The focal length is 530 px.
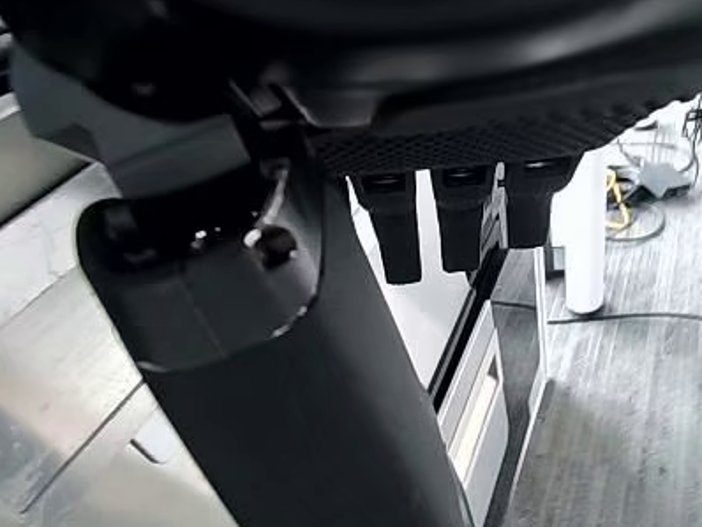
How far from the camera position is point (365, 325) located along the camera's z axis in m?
0.067

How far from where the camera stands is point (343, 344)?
0.064 meters

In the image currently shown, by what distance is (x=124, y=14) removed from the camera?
0.049m

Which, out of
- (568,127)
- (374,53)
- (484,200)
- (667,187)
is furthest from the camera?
(667,187)

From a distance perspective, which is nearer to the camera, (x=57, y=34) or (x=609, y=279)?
(x=57, y=34)

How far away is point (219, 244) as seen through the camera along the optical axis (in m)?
0.057

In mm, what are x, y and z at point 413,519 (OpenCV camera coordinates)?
(9, 37, 72)

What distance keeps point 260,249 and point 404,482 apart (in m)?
0.038

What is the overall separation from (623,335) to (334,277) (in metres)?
0.844

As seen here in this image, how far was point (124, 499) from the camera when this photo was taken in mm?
163

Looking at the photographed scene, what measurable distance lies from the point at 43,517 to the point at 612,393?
0.738 meters

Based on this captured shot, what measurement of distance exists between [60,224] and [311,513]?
0.131 metres

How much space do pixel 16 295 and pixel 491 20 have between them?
0.150m

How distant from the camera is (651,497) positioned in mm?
595

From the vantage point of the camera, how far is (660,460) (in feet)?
2.056

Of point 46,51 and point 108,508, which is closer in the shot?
point 46,51

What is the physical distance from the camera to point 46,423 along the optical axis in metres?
0.151

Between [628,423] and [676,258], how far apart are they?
0.369 m

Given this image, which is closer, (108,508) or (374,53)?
(374,53)

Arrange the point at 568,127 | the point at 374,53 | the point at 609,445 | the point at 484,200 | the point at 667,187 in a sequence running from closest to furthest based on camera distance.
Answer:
the point at 374,53
the point at 568,127
the point at 484,200
the point at 609,445
the point at 667,187

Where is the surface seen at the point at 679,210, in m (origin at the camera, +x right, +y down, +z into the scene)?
(0.632, -0.102, 0.995)

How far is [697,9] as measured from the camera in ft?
0.151

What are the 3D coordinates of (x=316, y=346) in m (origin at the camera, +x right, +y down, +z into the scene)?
(-0.004, 0.010, 0.062)
